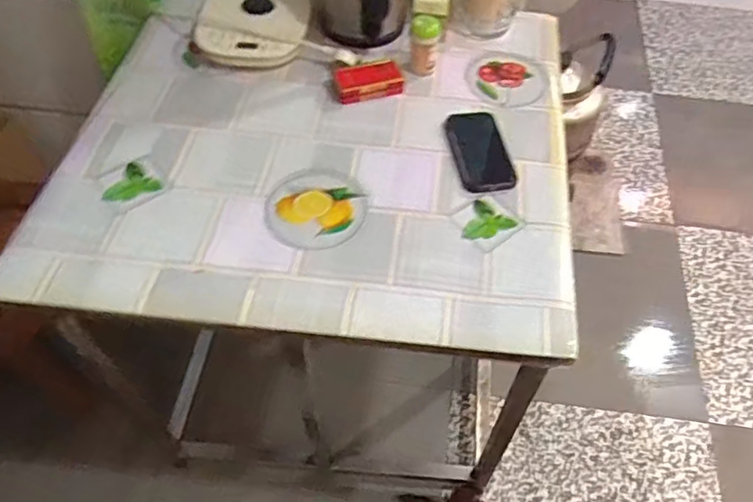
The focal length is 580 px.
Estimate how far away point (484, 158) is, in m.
0.84
